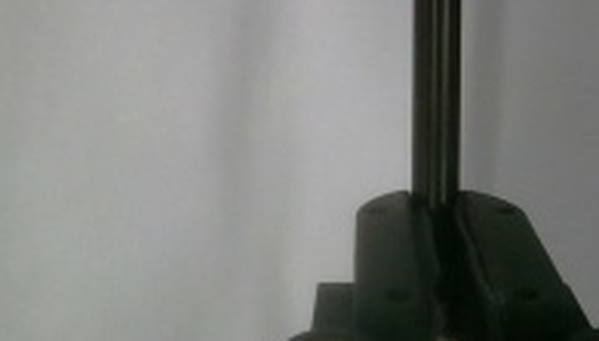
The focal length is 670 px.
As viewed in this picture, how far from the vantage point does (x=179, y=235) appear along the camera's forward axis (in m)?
0.169

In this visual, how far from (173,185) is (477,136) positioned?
7.7cm

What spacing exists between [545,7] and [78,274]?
13.5 centimetres

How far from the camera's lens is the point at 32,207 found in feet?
0.565

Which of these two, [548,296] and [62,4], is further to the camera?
[62,4]

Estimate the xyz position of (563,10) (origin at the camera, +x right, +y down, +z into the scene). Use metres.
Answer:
(0.068, -0.041, 0.166)

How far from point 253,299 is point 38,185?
0.197ft

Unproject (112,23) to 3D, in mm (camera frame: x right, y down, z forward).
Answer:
(-46, -37, 175)

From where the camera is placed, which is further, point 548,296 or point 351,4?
point 351,4

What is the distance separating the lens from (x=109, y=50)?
0.573 feet

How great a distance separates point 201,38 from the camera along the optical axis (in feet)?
0.568

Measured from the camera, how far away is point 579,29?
0.165 m

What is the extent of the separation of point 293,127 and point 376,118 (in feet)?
0.069

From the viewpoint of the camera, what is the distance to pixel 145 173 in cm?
17.1

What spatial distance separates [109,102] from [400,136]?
0.073 meters

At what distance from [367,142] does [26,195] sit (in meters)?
0.085

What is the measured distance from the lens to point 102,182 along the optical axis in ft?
0.562

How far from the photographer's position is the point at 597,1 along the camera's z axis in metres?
0.166

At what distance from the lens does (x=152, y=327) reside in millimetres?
167

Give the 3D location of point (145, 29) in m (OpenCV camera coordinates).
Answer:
(-0.038, -0.035, 0.175)
